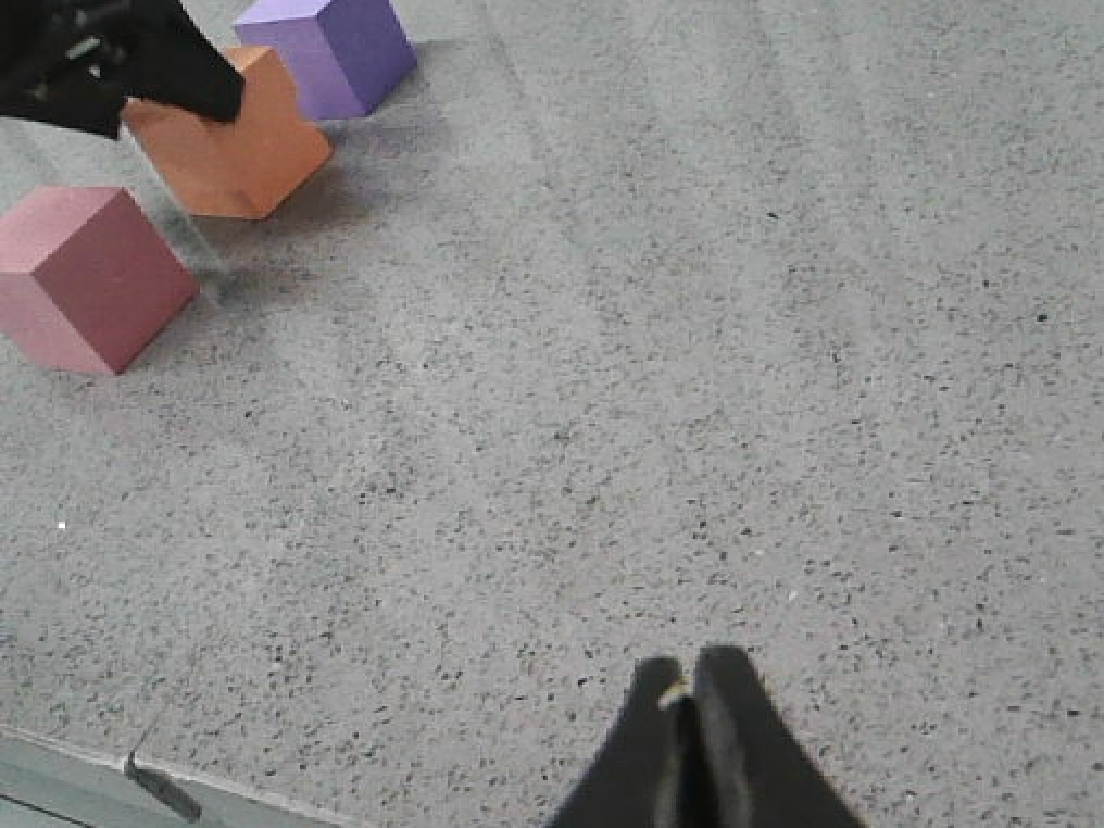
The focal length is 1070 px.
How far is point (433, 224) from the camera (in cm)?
50.2
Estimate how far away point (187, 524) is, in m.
0.398
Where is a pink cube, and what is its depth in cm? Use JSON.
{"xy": [94, 281], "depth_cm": 46.5}
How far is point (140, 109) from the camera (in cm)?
51.9
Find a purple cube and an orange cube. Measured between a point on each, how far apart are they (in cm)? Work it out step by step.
Purple cube: pixel (331, 22), depth ≈ 57.0 cm
Orange cube: pixel (240, 168), depth ≈ 52.9 cm
Difference in the image plane ≈ 9.3 cm
Depth difference = 57.0 − 52.9 = 4.1 cm
Straight-line distance = √(difference in the image plane² + depth difference²) = √(9.3² + 4.1²) = 10.2 cm
